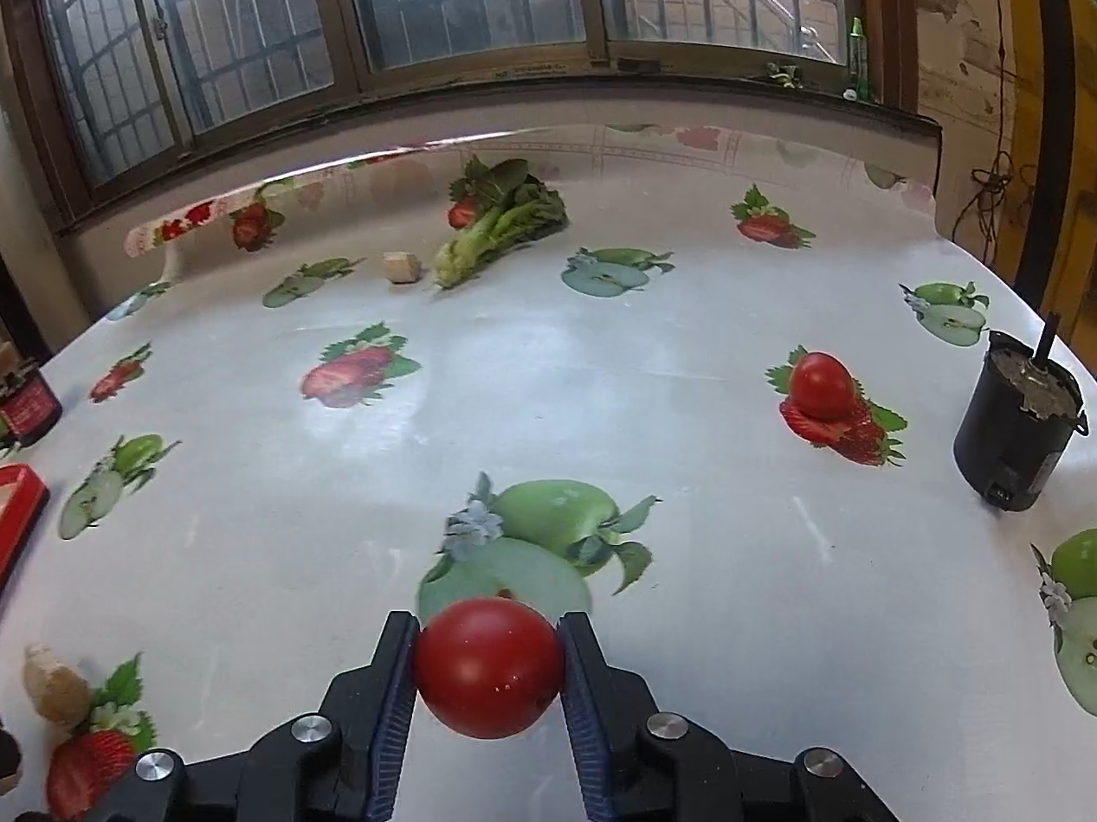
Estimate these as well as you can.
| the red tomato near (487, 661) observed depth | 9.8 centimetres |
| width of the red tomato near (487, 661) | 3.0 centimetres |
